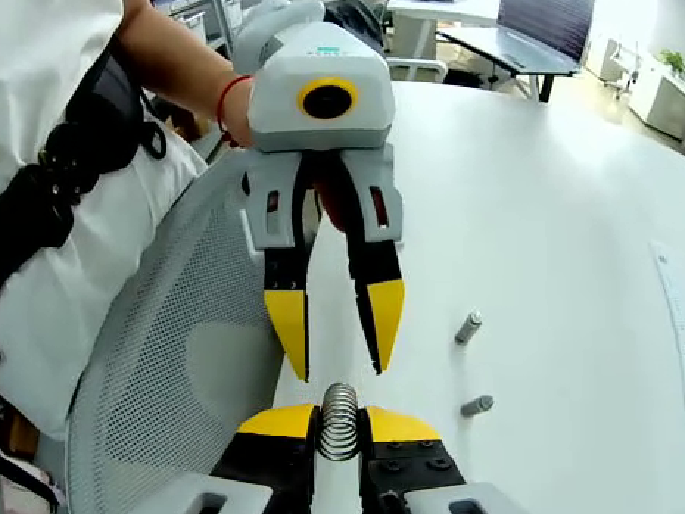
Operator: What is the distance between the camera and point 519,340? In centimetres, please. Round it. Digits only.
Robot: 30
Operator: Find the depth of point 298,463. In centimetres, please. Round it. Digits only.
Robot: 7
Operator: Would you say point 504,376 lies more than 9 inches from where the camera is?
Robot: Yes
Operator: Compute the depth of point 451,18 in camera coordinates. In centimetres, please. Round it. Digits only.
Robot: 146
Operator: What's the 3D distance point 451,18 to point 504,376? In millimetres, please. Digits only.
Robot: 2079
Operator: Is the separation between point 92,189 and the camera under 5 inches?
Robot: No
